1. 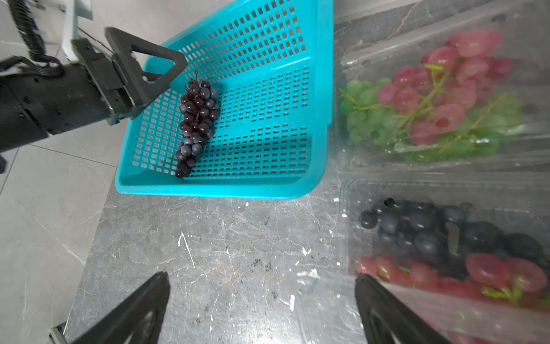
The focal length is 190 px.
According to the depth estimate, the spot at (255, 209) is 30.4 centimeters from the camera.
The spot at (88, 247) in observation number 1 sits 56.7 centimeters from the camera.
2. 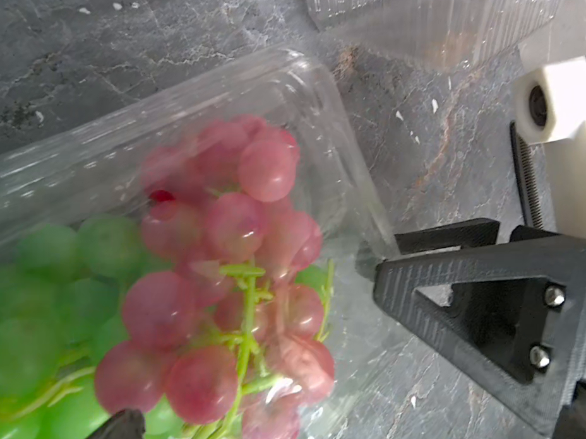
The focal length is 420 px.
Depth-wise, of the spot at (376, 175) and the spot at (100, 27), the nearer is the spot at (100, 27).
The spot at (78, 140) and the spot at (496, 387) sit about 17.8 centimeters from each other.
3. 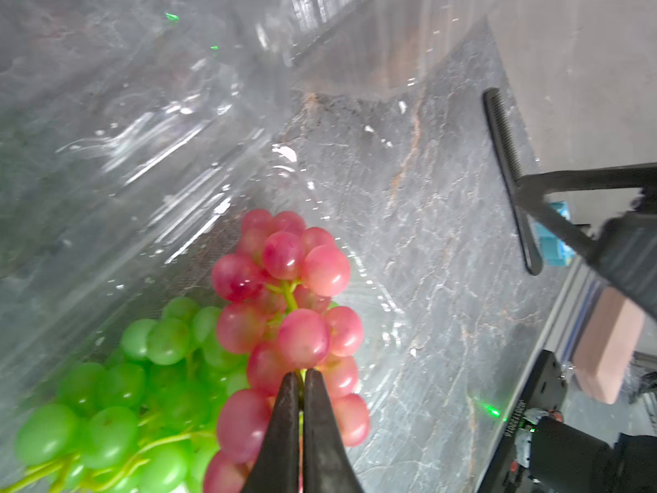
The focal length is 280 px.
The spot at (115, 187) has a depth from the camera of 13.2 centimeters.
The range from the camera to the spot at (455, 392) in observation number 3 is 28.9 centimeters.
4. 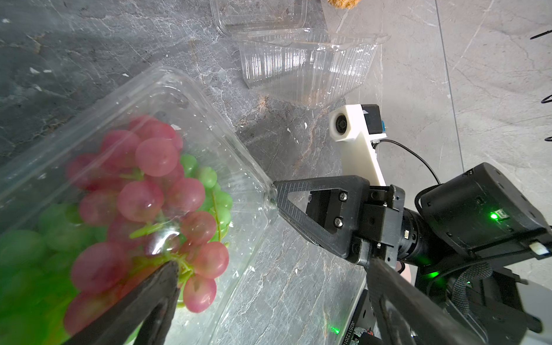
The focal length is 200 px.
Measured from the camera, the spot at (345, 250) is 15.8 centimeters away.
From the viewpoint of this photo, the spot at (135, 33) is 15.4 centimeters away.
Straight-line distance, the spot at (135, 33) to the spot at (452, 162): 57.0 centimeters.
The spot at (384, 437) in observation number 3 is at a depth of 23.8 centimeters.
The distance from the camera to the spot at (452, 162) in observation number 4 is 42.6 centimeters.
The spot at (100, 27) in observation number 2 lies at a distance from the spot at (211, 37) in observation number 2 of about 4.9 centimeters.
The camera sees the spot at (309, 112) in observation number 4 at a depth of 33.2 centimeters.
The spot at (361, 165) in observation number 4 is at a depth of 18.7 centimeters.
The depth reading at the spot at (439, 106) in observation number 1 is 16.1 centimeters.
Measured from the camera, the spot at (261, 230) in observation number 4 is 23.4 centimeters away.
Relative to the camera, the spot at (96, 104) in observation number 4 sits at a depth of 13.5 centimeters.
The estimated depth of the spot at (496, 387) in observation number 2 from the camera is 14.2 centimeters.
